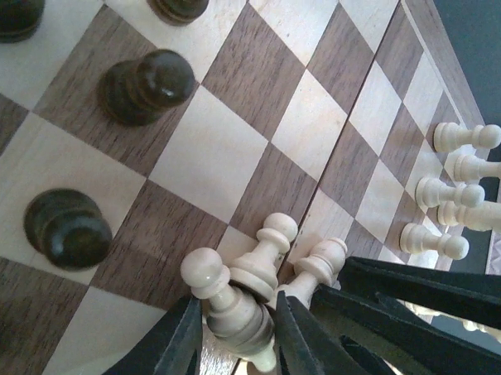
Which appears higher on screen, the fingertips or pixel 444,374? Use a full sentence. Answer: The fingertips are higher in the photo.
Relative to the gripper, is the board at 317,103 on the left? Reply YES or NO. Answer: NO
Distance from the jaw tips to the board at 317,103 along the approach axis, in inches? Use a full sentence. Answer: Counting only the direction the gripper points, the board at 317,103 is ahead of the jaw tips by 2.0 inches.
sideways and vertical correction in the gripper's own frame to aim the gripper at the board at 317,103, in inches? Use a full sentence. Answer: To center the board at 317,103 on the tool axis, the gripper moves 1.1 inches right and 2.0 inches up.
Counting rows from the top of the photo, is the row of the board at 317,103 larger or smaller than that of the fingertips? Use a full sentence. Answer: The row number is smaller for the board at 317,103.
